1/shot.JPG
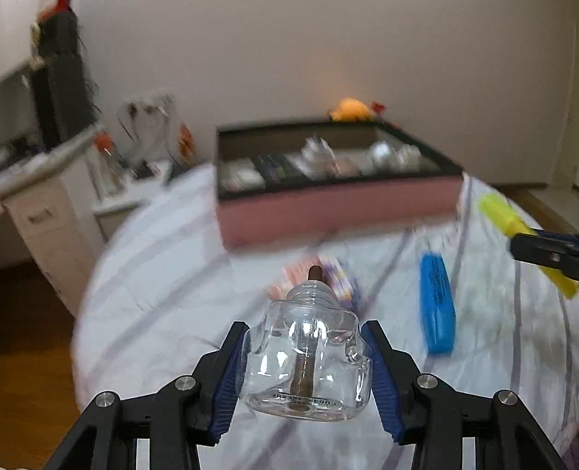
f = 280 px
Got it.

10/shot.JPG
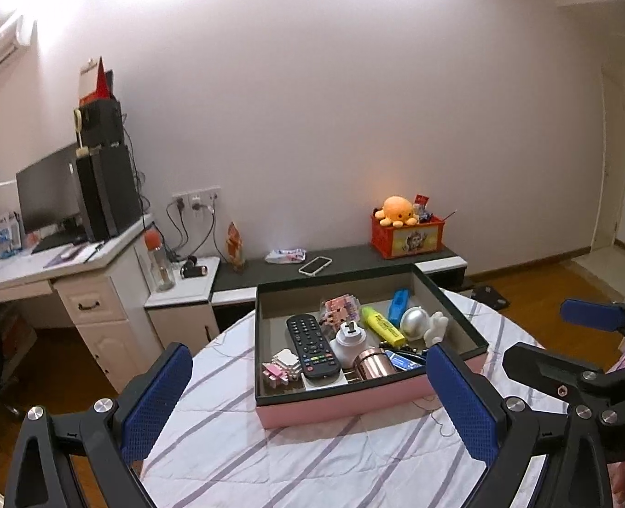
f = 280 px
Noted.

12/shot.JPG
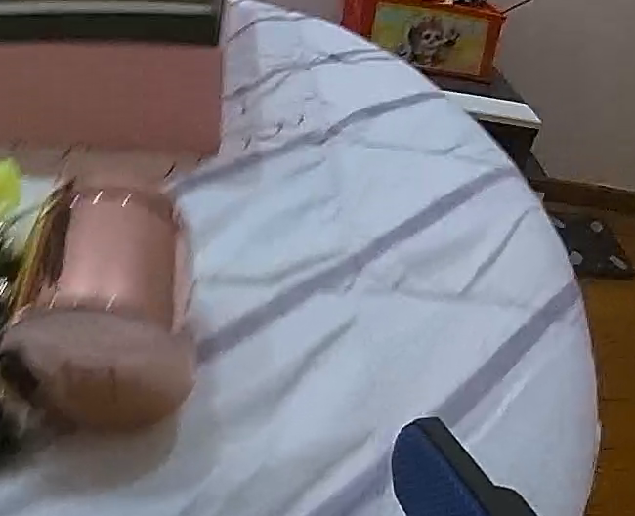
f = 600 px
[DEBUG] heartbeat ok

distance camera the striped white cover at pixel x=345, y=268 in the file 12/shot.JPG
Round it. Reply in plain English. About 0.20m.
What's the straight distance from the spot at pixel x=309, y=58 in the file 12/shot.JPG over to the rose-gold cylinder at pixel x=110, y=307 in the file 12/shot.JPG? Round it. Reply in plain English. 0.26m or so.
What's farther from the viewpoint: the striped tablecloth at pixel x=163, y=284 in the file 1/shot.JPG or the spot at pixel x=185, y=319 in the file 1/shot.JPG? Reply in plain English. Probably the striped tablecloth at pixel x=163, y=284 in the file 1/shot.JPG.
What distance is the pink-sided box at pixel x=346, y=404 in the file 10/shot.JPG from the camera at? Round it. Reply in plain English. Maybe 0.27m.
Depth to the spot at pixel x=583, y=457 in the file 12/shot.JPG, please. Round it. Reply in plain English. It's roughly 0.16m from the lens.
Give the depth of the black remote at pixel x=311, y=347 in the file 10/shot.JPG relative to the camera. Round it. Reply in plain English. Estimated at 0.36m.
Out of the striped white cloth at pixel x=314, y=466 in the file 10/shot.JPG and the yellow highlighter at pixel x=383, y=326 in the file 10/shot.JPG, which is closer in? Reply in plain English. That's the striped white cloth.
